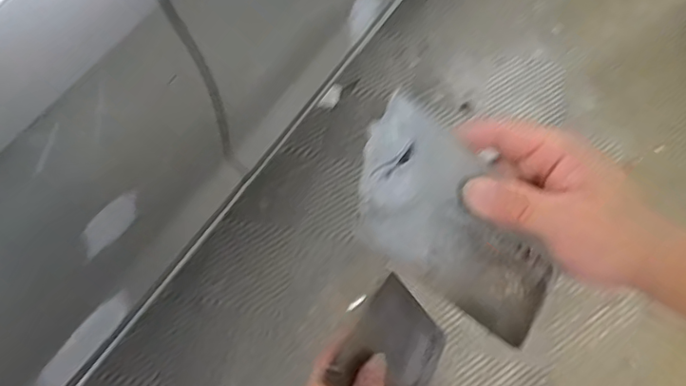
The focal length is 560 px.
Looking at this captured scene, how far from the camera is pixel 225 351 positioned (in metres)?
1.250

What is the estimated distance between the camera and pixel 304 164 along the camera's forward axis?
1.361m

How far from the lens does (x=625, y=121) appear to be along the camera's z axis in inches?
60.81

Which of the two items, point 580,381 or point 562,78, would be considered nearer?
point 580,381

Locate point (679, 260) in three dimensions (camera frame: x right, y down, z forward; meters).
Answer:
(0.171, 0.034, 0.285)

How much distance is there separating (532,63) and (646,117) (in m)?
0.351

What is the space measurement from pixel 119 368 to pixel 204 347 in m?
0.178

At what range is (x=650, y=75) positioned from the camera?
62.58 inches

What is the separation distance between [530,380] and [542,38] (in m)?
0.924

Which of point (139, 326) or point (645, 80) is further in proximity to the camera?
point (645, 80)

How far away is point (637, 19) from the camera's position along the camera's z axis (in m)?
1.617

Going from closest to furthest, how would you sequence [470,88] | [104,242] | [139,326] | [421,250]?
[421,250] → [104,242] → [139,326] → [470,88]

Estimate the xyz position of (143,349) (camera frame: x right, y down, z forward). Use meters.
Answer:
(-0.429, 0.337, 1.209)

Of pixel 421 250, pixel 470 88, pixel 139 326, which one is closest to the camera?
pixel 421 250

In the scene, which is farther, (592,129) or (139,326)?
(592,129)

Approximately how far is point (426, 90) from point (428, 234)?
49.23 inches

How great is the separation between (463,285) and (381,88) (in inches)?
48.33

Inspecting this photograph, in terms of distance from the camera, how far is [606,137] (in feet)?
5.049

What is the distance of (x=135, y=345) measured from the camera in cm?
120.6

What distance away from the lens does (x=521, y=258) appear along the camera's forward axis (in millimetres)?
298

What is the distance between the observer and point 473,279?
11.33 inches

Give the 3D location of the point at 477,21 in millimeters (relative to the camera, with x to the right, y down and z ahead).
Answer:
(373, -475, 1555)

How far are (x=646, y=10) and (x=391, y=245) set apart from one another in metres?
1.688
